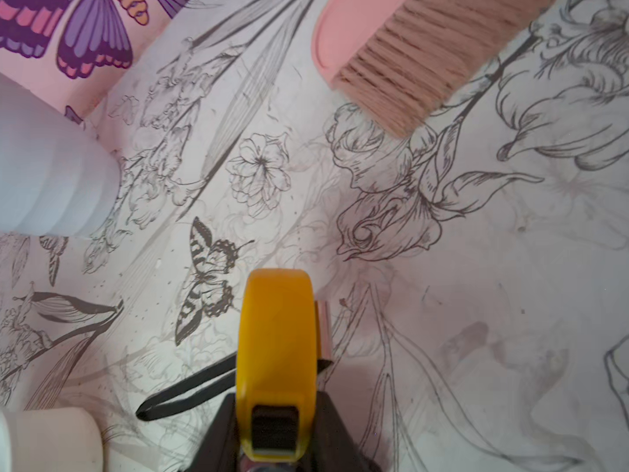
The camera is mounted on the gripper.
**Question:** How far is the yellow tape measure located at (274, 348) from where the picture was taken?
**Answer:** It's roughly 7.8 cm from the lens.

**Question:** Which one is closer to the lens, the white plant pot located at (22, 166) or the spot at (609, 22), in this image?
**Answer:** The spot at (609, 22), I think.

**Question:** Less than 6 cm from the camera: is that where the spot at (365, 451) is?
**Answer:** nope

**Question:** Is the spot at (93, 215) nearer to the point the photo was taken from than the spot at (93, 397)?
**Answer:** nope

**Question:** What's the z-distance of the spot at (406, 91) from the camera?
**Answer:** 16.6 cm, roughly.

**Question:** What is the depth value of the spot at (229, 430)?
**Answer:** The camera is 7.4 cm from the spot at (229, 430).

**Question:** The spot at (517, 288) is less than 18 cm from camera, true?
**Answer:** yep

